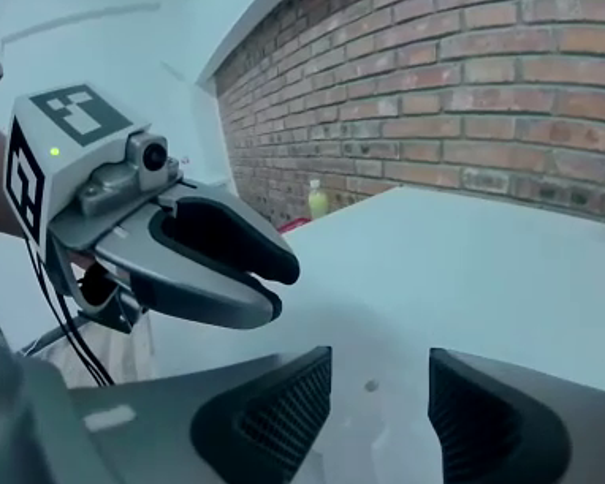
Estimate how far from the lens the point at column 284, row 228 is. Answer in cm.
104.8 cm.

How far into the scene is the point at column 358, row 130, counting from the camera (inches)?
25.7 in.

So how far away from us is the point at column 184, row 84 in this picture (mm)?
1599 mm.

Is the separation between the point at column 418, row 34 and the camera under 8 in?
No.

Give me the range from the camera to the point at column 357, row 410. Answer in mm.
147 mm.

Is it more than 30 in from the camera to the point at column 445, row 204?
No.

